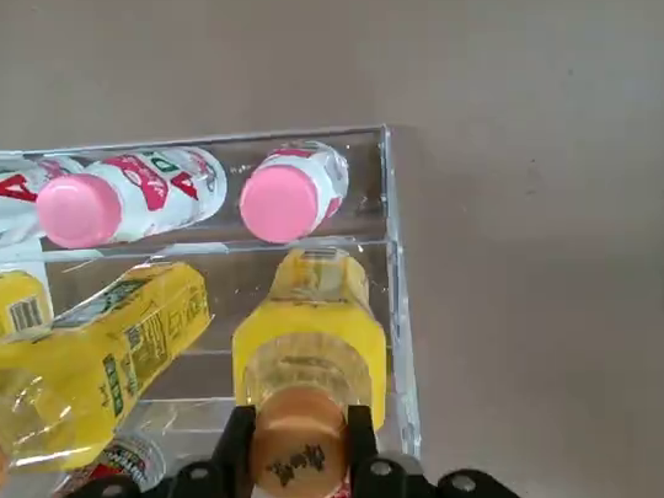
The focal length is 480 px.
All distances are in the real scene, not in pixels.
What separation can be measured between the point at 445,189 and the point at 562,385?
0.750 ft

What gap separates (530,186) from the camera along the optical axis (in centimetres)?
42.9

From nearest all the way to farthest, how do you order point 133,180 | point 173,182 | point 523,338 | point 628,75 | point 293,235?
point 293,235, point 133,180, point 173,182, point 628,75, point 523,338

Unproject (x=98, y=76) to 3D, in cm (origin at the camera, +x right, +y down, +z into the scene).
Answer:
(-21.2, -15.7, 43.4)

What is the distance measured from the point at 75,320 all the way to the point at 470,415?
38.1 centimetres

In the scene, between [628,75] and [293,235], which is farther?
[628,75]

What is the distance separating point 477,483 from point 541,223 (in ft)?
1.25

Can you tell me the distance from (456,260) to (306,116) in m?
0.19

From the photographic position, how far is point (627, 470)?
0.48 metres

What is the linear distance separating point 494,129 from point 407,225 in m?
0.11

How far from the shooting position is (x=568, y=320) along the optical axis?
452mm

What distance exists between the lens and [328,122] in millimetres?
429

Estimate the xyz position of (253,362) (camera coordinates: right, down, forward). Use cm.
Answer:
(-2.9, 4.1, 17.3)

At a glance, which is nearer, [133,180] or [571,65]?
[133,180]

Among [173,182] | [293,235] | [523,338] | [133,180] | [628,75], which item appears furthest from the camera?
[523,338]

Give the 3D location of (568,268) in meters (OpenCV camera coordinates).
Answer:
(0.221, 0.018, 0.442)

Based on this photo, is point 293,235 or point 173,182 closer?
point 293,235

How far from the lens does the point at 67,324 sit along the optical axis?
245mm

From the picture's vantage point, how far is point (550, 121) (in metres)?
0.42

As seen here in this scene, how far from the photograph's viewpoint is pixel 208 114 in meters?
0.43

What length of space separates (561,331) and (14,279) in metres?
0.48

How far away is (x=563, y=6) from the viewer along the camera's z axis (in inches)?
15.67

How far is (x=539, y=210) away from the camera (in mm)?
433
